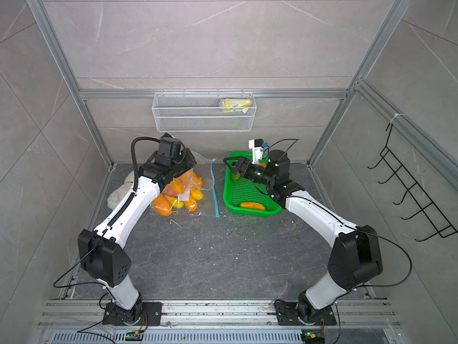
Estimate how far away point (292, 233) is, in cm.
95.6
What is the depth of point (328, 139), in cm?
111.4
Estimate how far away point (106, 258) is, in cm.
43.5
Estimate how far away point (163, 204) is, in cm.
98.1
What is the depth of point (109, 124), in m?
1.072
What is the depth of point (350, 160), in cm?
100.4
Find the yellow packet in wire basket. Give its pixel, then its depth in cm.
(226, 102), 87.1 cm
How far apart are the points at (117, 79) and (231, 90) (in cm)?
49.3
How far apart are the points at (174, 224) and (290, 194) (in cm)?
55.5
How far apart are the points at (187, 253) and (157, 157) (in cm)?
47.7
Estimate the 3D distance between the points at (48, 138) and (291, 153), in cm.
118.2
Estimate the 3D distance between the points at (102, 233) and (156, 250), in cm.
48.9
